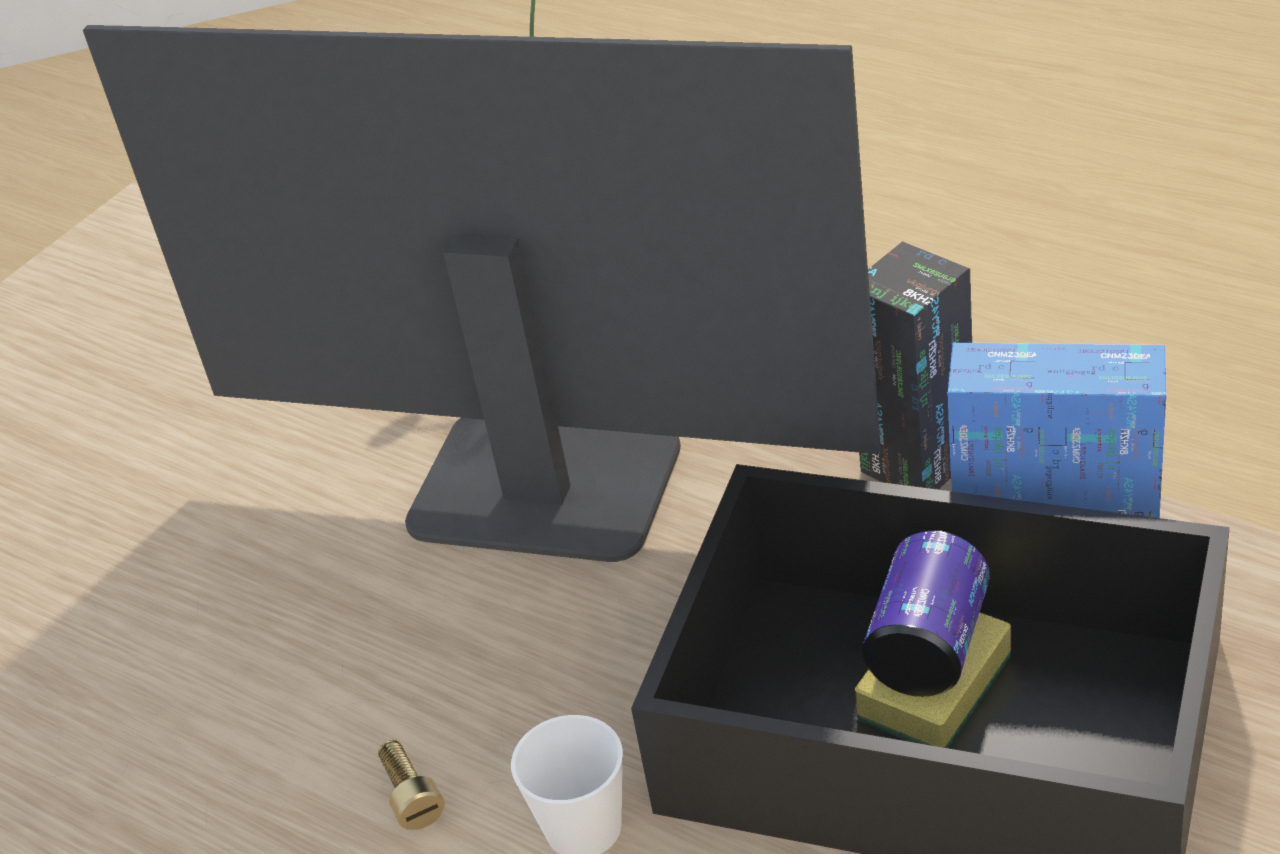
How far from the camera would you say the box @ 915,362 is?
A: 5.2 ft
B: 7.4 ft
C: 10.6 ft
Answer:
A
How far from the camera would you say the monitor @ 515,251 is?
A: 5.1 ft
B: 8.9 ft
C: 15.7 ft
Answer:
A
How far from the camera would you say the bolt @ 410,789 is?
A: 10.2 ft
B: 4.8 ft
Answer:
B
